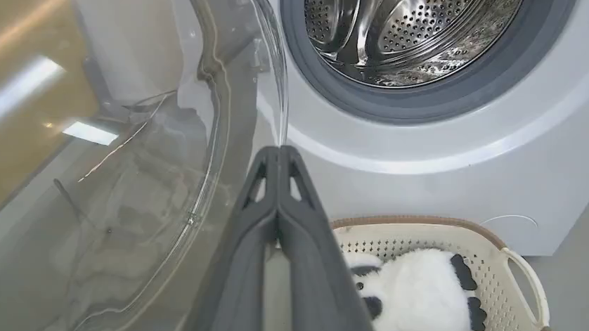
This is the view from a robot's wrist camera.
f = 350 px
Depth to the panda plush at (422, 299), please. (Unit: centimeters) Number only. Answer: 51
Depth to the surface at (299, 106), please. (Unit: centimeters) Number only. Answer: 49
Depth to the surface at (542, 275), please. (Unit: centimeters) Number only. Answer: 65
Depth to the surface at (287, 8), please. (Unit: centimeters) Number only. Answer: 40
